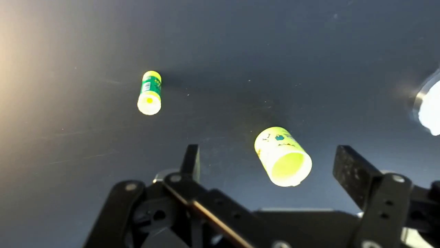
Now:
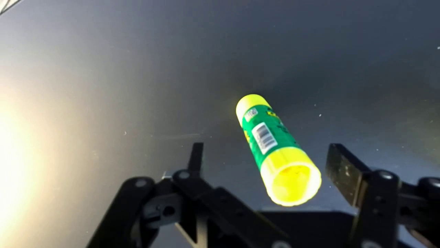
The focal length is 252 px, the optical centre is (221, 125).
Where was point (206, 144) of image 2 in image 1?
[121, 90]
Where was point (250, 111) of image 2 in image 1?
[147, 77]
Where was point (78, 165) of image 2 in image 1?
[38, 77]
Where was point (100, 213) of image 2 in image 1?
[40, 112]
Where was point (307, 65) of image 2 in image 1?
[185, 66]
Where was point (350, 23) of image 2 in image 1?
[209, 54]
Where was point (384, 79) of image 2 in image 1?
[222, 86]
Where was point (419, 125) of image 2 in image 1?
[237, 117]
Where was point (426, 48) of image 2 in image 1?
[243, 78]
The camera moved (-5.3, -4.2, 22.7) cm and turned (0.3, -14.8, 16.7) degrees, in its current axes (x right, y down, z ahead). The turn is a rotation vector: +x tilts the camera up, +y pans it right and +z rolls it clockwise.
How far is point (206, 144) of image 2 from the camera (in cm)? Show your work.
Same point in image 1: (121, 90)
Lens distortion: small
Without the rotation = (121, 90) rotated by (-0.3, 14.8, -16.7) degrees = (185, 113)
Parallax in y = 113 - 144 = -31 px
Pixels from centre = 113 - 125 = -12 px
Depth = (focal length * move down - pixels from centre * move ahead) / parallax = (252 * (-4.2) - (-12) * 22.7) / (-31) = (-1058.4 - (-272.4)) / (-31) = -786 / (-31) = 25.4 cm
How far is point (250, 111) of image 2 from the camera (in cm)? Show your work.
Same point in image 1: (147, 77)
Lens distortion: small
Without the rotation = (147, 77) rotated by (-0.3, 14.8, -16.7) degrees = (203, 94)
Parallax in x = 203 - 250 = -47 px
Pixels from centre = 203 - 221 = -18 px
Depth = (focal length * move right - pixels from centre * move ahead) / parallax = (252 * (-5.3) - (-18) * 22.7) / (-47) = (-1335.6 - (-408.6)) / (-47) = -927 / (-47) = 19.7 cm
